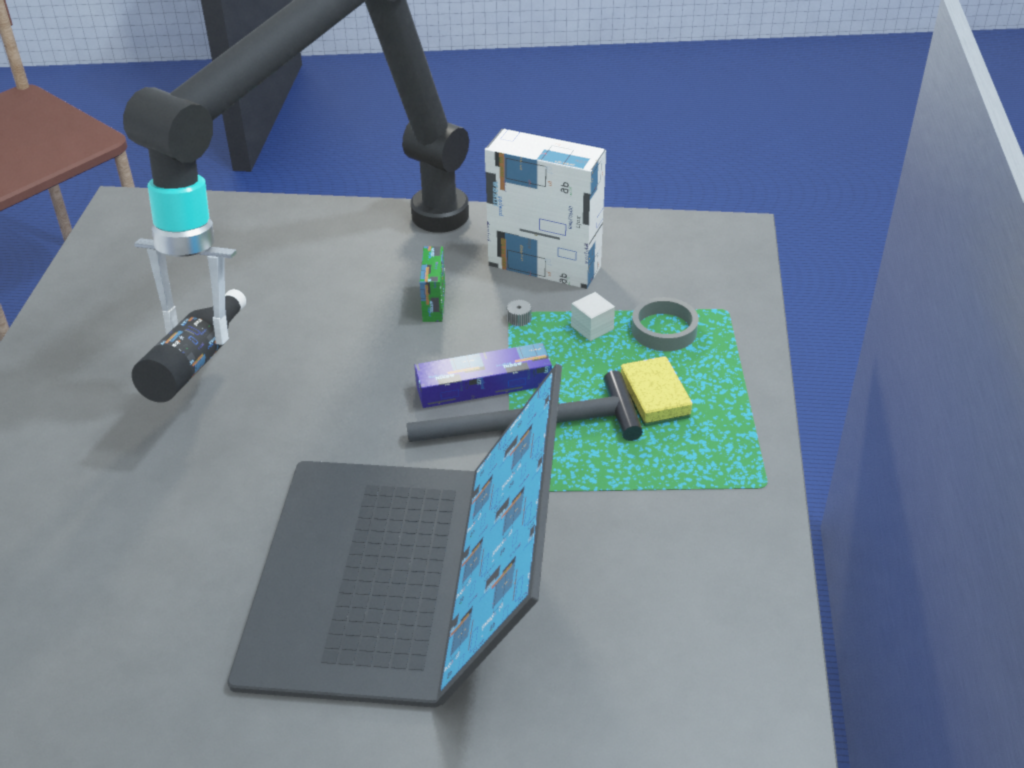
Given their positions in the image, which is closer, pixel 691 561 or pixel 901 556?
pixel 691 561

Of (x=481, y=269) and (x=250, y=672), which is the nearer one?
(x=250, y=672)

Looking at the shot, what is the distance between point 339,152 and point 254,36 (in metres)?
2.088

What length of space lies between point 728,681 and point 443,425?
49.0 cm

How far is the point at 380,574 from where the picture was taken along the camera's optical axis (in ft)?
4.598

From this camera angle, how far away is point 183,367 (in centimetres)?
150.5

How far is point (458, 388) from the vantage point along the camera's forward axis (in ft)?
5.314

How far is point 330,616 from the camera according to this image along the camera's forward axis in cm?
135.9

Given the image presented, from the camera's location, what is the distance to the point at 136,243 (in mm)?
1533

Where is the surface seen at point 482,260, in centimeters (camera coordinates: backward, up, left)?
(-188.0, 18.9, 4.5)

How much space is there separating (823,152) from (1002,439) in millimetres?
2319

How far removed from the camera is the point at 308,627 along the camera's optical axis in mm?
1348

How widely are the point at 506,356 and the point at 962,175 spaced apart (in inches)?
24.83

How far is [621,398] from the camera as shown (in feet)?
5.244

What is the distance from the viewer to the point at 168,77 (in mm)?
3920

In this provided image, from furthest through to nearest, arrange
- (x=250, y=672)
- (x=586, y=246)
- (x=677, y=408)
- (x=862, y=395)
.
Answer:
(x=862, y=395) > (x=586, y=246) > (x=677, y=408) > (x=250, y=672)

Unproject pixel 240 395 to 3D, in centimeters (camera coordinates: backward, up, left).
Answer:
(-165.4, -1.5, 36.6)
